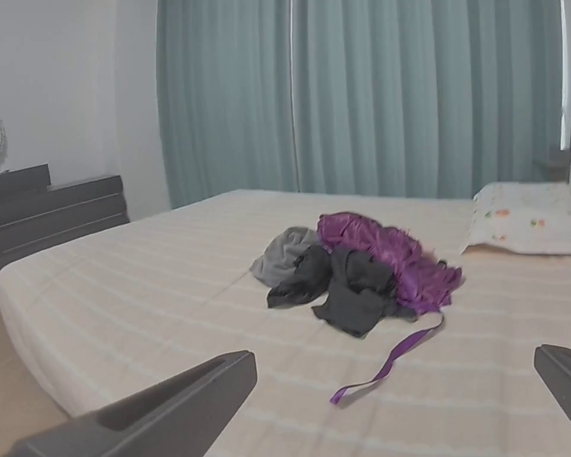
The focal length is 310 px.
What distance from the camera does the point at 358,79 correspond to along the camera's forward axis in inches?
68.07

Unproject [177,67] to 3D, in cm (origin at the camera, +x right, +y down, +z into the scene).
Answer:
(-106.8, -141.7, 266.8)

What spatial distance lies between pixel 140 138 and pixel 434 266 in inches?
117.63

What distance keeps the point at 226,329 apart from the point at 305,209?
92.4cm

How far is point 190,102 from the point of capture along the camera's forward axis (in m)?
2.666

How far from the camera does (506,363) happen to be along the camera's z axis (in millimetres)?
367

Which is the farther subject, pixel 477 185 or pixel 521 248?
pixel 477 185

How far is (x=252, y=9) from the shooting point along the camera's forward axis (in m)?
2.034

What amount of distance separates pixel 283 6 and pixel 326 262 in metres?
2.011

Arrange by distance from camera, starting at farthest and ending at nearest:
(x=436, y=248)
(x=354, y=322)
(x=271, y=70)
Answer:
(x=271, y=70) → (x=436, y=248) → (x=354, y=322)

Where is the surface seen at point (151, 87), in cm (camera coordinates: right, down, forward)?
(-136.7, -130.3, 285.3)

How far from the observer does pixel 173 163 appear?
9.944 ft

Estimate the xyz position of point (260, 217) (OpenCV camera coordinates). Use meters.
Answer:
(-0.113, -0.047, 1.394)

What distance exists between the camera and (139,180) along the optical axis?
2.956 m

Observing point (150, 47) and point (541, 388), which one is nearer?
point (541, 388)

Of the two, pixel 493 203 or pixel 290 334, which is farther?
pixel 493 203

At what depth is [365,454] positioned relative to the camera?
12.14 inches

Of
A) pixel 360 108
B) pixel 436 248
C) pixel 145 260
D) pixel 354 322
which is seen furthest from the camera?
pixel 360 108

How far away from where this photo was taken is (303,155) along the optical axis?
2.129 m

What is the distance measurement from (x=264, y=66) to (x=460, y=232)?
1.852 m

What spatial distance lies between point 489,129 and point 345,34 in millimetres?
1073

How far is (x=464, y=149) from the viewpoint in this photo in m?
1.488

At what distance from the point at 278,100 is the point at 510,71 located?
5.032 feet
